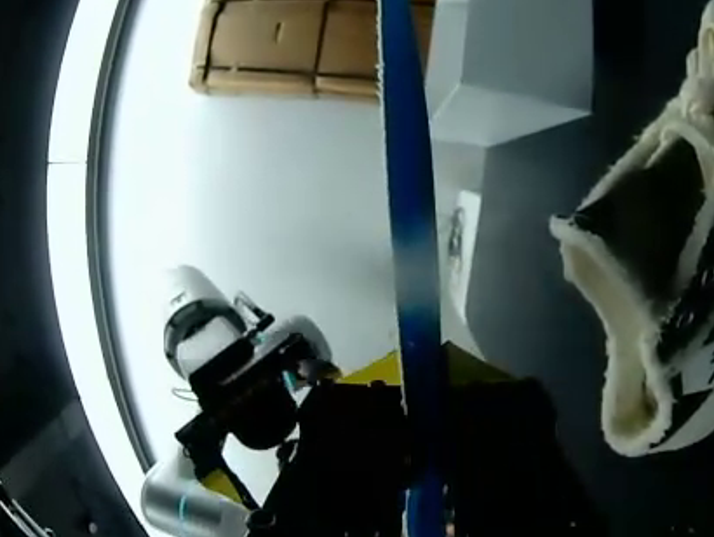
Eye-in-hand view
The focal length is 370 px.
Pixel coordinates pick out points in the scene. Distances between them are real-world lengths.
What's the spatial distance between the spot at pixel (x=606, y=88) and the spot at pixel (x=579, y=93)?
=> About 3.2 centimeters.
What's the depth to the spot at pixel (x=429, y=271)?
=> About 7.3 centimeters.
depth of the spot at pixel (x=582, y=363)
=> About 28.6 centimeters.
